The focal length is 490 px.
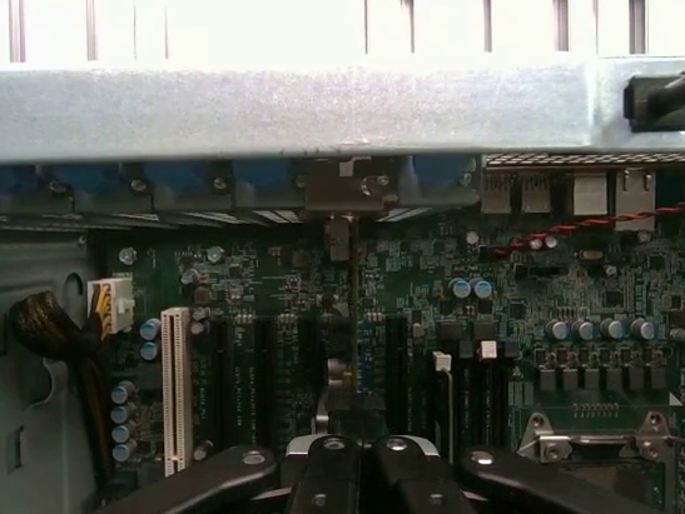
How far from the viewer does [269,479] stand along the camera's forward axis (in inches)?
3.62

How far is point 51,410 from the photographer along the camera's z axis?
19.5cm

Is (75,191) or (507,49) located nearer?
(75,191)

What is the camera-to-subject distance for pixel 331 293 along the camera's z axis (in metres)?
0.23

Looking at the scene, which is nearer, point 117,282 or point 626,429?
point 117,282

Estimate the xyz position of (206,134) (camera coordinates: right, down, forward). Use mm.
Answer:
(-23, -21, 82)

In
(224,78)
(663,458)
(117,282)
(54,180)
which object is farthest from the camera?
(663,458)

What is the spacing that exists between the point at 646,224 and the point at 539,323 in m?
0.06

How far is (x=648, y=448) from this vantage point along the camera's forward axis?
0.23 m

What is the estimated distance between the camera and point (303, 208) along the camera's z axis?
5.03 inches

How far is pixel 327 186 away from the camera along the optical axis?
0.12 metres

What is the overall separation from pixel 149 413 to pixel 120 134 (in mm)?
186

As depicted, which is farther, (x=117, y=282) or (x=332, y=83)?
(x=117, y=282)

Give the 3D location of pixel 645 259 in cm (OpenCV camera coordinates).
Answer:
(14.4, 0.1, 23.8)

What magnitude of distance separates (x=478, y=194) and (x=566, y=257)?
132 mm

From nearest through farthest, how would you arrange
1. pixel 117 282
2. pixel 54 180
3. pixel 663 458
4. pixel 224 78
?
pixel 224 78 < pixel 54 180 < pixel 117 282 < pixel 663 458

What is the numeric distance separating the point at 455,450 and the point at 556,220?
11.7 centimetres

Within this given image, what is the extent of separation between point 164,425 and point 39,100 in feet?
0.57

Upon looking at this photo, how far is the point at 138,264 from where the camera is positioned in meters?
0.23

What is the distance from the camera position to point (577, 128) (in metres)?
0.08

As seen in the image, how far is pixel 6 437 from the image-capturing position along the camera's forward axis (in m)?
0.17

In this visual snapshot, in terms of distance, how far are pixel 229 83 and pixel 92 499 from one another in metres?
0.23

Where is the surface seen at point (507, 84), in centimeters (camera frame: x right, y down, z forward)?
(2.7, -2.9, 8.2)
